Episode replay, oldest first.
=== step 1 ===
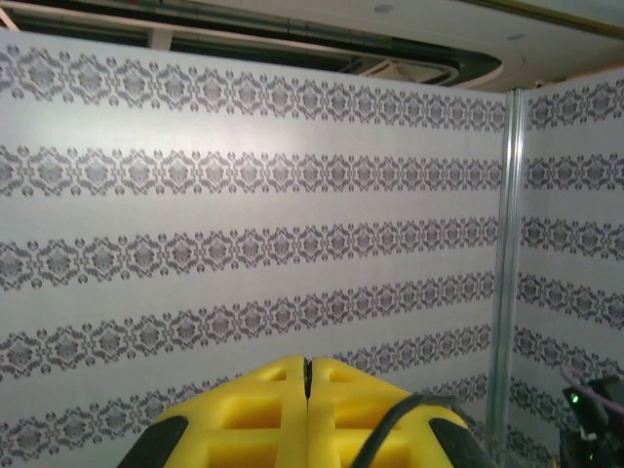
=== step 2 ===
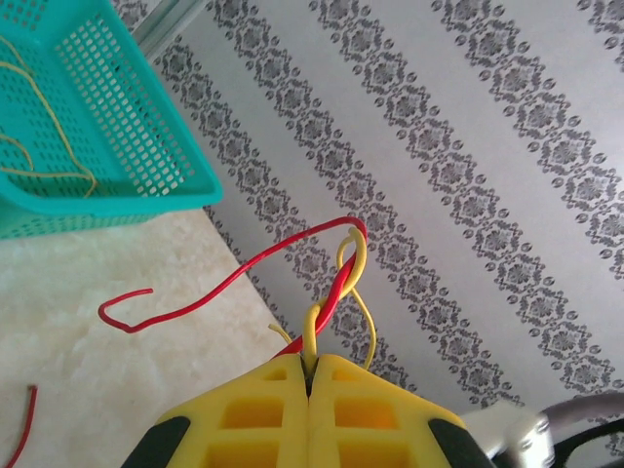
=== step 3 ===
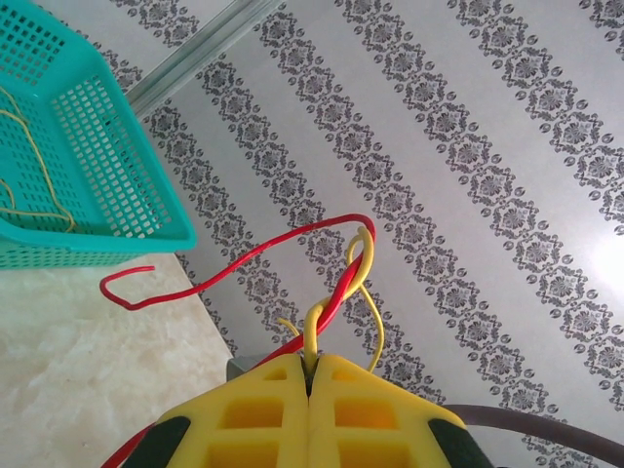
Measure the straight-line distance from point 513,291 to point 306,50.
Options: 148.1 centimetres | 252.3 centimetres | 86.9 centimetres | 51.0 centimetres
51.0 centimetres
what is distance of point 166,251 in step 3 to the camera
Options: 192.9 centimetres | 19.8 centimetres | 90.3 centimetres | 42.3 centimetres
42.3 centimetres
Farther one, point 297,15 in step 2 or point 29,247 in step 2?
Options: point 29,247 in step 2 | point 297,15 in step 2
point 297,15 in step 2
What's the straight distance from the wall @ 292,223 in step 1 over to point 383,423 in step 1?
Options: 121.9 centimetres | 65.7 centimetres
65.7 centimetres
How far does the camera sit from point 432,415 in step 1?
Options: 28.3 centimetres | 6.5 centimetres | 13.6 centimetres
6.5 centimetres
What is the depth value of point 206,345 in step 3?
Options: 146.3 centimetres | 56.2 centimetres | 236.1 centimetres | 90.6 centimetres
56.2 centimetres
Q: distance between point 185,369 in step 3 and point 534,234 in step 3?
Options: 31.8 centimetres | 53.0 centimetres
53.0 centimetres
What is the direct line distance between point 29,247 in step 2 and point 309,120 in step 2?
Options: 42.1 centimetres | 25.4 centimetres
42.1 centimetres
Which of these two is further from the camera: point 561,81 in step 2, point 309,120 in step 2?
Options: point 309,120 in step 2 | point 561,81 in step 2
point 309,120 in step 2
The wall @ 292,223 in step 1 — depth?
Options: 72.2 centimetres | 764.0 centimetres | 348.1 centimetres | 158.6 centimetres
72.2 centimetres
